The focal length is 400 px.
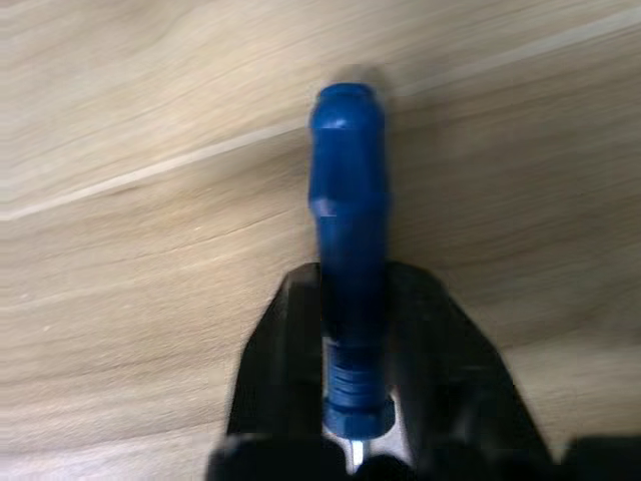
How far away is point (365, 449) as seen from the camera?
107mm

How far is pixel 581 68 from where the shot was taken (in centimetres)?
9.9

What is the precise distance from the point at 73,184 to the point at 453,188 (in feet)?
0.401

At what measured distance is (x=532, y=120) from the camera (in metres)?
0.102

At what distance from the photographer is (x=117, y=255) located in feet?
0.431

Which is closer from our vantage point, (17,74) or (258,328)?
(258,328)

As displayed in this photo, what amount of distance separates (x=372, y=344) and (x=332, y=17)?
8.8 centimetres

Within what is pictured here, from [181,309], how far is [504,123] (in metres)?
0.110

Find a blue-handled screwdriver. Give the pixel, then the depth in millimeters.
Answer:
[348, 252], 91 millimeters

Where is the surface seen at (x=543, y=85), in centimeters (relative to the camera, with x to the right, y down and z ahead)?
(5.9, -4.1, 10.1)

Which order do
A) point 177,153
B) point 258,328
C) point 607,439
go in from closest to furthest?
point 607,439 → point 258,328 → point 177,153

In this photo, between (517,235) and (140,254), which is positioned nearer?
(517,235)

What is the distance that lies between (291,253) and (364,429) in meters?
0.052

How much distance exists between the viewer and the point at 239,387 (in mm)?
67

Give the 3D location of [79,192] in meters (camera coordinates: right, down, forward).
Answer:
(-0.081, -0.017, 0.133)

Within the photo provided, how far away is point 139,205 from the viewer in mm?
129

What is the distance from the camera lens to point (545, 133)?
0.101 meters

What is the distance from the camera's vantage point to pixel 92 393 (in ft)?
0.451
